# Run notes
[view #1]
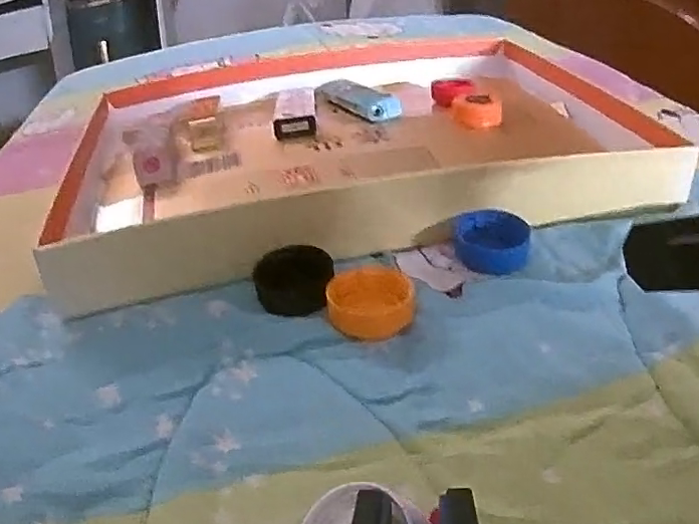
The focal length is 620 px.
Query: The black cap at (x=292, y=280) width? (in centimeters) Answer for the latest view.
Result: ~2.9 cm
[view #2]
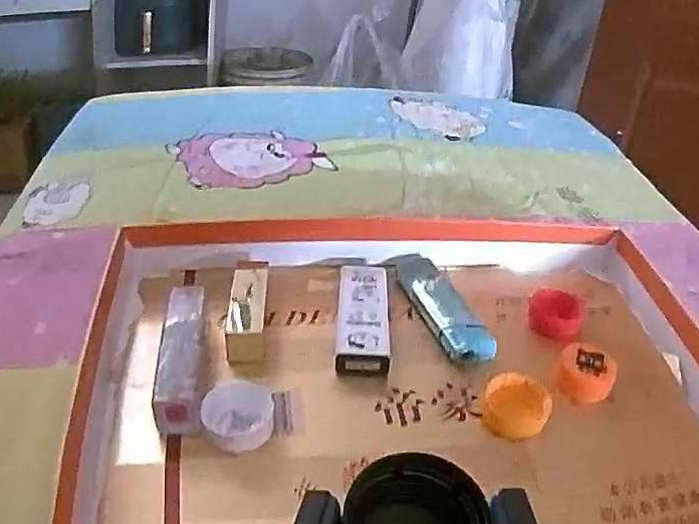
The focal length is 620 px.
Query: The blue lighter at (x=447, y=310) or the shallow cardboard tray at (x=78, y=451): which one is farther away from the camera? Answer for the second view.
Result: the blue lighter
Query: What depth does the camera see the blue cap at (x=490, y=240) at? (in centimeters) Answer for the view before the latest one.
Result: ~25.5 cm
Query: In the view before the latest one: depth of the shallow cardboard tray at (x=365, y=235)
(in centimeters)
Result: ~24.5 cm
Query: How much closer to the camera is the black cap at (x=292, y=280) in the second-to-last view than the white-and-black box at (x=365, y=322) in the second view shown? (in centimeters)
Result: 7.1 cm
